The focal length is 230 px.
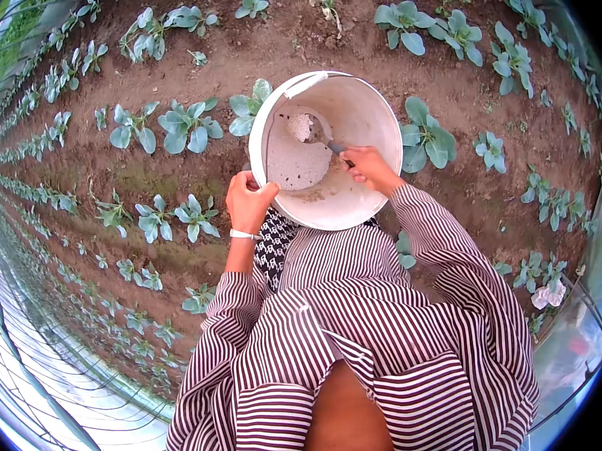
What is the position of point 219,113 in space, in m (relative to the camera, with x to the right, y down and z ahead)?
(-0.408, -0.576, 1.028)

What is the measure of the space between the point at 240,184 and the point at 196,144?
2.571 ft

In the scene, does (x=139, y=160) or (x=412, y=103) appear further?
(x=139, y=160)

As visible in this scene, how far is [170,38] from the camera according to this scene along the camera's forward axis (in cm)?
80.4

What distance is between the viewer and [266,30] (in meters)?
0.805

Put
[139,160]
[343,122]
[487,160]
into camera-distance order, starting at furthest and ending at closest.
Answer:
[139,160]
[487,160]
[343,122]

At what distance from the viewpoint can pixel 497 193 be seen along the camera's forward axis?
3.214 ft

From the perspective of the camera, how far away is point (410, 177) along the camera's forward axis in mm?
1083

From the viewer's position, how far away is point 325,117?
0.626 meters

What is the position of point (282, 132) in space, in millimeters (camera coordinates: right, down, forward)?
(-50, -269, 626)

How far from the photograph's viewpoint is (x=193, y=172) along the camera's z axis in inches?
49.67

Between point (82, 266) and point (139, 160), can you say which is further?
point (82, 266)

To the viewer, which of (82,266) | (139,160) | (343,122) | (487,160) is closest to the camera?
(343,122)

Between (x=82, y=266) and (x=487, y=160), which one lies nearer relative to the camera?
(x=487, y=160)

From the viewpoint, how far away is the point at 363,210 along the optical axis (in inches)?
19.24

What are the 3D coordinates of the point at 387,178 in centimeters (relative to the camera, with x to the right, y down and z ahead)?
(16.4, -8.6, 40.8)

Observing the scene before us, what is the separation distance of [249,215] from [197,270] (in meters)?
1.372

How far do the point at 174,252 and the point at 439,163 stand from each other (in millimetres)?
1778

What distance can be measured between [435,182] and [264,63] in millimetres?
1092

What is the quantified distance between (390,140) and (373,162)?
9.3cm

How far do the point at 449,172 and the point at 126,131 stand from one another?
1.770m

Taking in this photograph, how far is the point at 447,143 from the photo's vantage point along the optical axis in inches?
32.52

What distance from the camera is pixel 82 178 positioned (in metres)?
1.275
